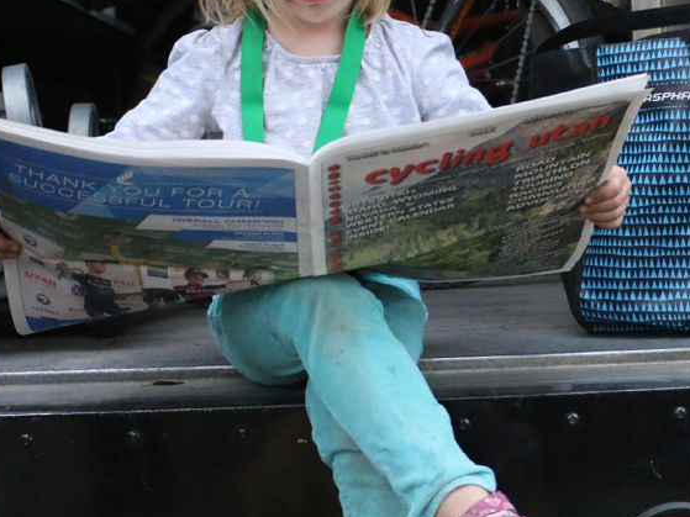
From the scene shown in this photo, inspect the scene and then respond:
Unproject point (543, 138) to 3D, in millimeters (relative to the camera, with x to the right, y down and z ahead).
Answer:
(207, -125, 1155)

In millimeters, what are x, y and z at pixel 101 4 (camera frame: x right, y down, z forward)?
(-1003, -1066, 4846)

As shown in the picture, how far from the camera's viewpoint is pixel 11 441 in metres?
1.33

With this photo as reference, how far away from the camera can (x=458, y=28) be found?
2.95 meters

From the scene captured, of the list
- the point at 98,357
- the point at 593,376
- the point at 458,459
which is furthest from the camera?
the point at 98,357

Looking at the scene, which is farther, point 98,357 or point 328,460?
point 98,357

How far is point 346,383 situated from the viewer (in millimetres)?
1194

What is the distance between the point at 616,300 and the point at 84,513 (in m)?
0.83

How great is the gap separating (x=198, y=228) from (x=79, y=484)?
335 mm

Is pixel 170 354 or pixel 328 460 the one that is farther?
pixel 170 354

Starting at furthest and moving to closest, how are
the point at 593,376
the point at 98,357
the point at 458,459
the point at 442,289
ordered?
the point at 442,289 > the point at 98,357 > the point at 593,376 > the point at 458,459

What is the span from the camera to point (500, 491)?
48.8 inches

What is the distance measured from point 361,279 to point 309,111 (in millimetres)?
243

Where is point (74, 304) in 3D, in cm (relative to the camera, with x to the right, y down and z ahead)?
(-32, 5, 142)

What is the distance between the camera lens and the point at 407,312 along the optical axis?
1.41 meters

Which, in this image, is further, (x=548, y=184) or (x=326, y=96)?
(x=326, y=96)

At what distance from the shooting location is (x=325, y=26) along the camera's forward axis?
1.53m

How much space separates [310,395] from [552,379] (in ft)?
0.96

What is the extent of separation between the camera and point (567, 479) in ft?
4.15

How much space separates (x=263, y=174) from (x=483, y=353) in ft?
1.75

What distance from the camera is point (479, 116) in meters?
1.09

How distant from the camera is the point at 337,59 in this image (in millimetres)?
1520

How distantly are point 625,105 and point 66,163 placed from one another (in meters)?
0.57
